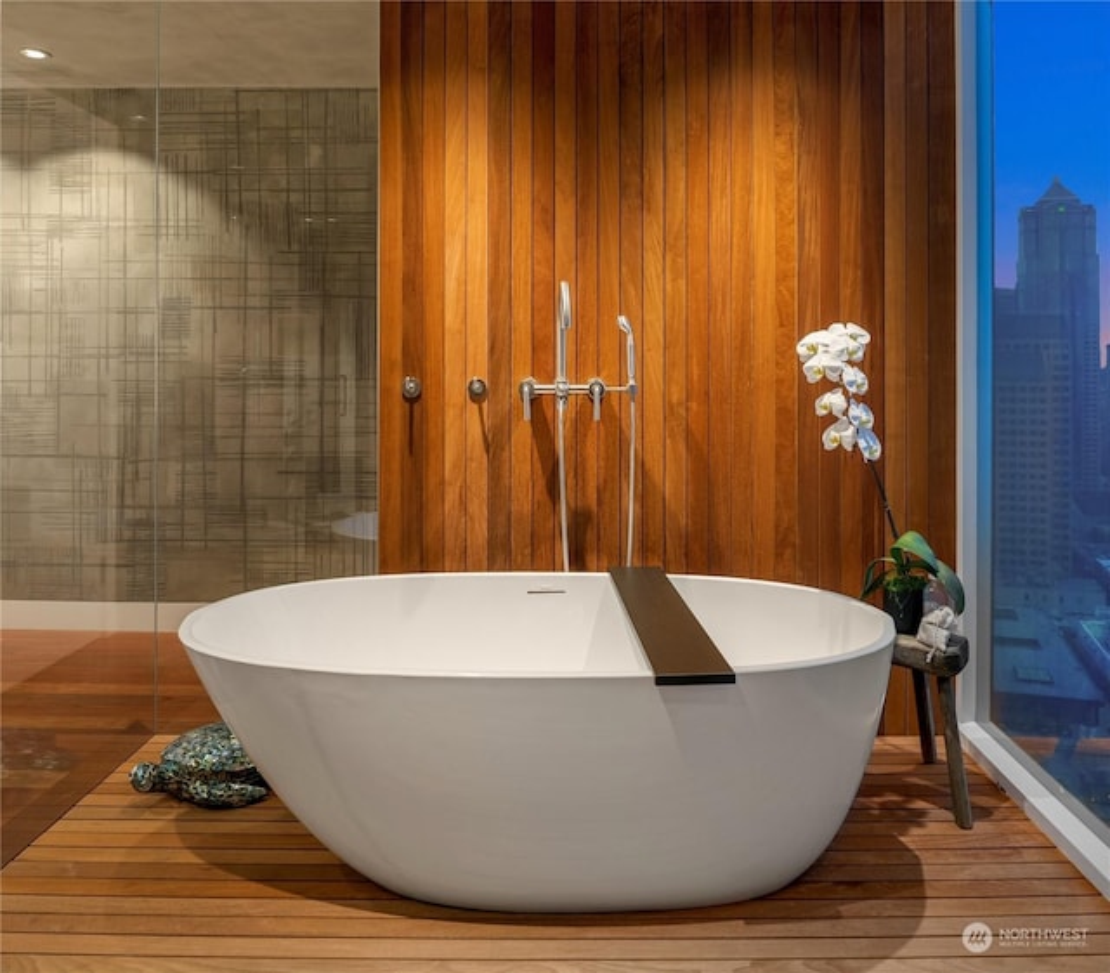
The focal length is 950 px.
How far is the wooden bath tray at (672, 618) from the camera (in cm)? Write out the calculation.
Opposite edges: (618, 567), (700, 684)
Physical span ≈ 29.5 cm
Span in pixels = sqrt((700 - 618)^2 + (684 - 567)^2) = 143 px
Depth = focal length * physical span / span in pixels = 950 * 29.5 / 143 = 196.0 cm
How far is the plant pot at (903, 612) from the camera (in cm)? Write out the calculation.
Opposite edges: (903, 589), (903, 634)
Physical span ≈ 12.0 cm
Span in pixels = 634 - 589 = 45 px
Depth = focal length * physical span / span in pixels = 950 * 12.0 / 45 = 253.3 cm
